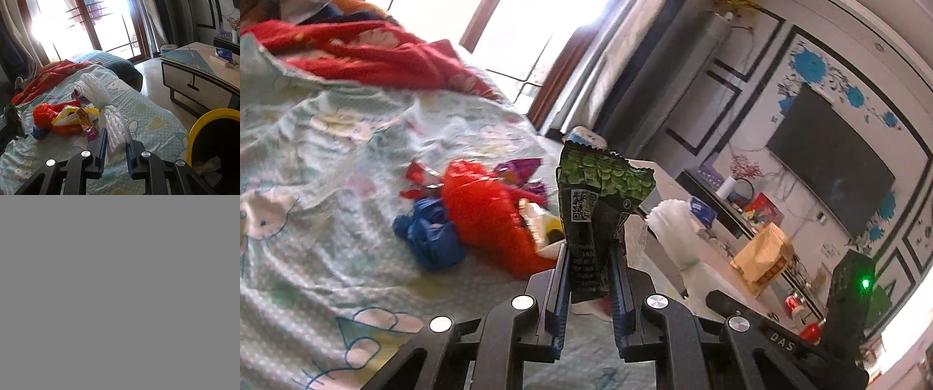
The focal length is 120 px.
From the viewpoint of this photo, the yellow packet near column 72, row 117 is 235mm away.
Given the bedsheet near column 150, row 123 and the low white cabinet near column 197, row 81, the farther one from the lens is the low white cabinet.
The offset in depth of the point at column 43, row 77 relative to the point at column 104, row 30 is -989mm.
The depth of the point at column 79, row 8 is 1237mm.
